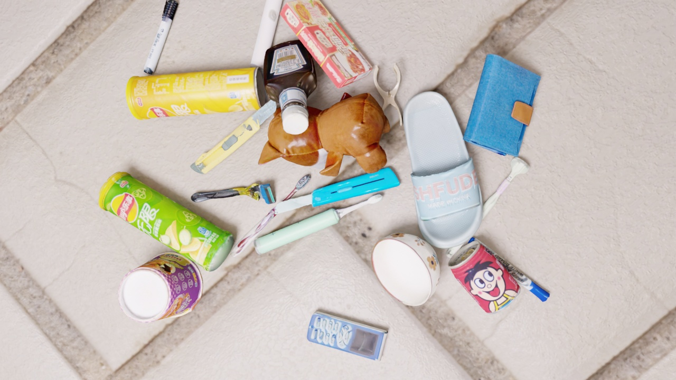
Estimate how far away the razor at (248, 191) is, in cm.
80.2
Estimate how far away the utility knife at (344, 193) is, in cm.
77.9
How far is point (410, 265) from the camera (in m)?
0.708
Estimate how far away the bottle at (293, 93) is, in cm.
72.2
